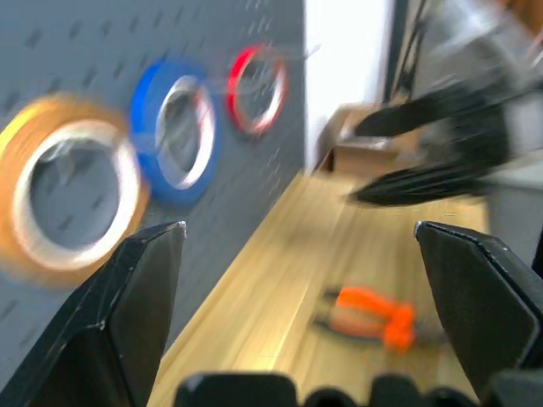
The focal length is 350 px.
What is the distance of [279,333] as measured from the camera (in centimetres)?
34.0

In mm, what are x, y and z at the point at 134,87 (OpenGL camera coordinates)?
(-91, 77, -231)

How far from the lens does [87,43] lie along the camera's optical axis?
19.6 cm

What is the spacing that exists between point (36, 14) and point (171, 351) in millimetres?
284

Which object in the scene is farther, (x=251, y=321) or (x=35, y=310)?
(x=251, y=321)

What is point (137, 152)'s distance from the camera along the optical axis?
0.757 ft

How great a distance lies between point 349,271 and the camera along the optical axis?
0.405 m

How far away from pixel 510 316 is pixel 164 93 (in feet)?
0.774

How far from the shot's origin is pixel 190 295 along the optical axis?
350 millimetres

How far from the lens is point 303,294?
37.9 centimetres

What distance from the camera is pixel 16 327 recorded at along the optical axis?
0.628 ft

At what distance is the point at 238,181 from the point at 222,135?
2.79 inches

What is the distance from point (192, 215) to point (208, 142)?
70 millimetres

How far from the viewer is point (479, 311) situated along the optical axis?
3.01 inches

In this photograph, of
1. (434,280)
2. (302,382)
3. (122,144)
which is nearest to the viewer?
(434,280)

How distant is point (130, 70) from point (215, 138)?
0.327 ft

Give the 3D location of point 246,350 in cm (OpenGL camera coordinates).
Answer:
(-2.4, -13.9, -32.7)

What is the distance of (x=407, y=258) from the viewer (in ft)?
1.382

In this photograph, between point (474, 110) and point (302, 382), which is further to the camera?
point (302, 382)

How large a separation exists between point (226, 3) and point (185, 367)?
332 mm

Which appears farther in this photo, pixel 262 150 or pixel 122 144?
pixel 262 150

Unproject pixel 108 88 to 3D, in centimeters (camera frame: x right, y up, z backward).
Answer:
(-10.0, 7.1, -21.3)

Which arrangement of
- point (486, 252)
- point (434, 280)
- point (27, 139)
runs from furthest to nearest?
point (27, 139) > point (434, 280) > point (486, 252)
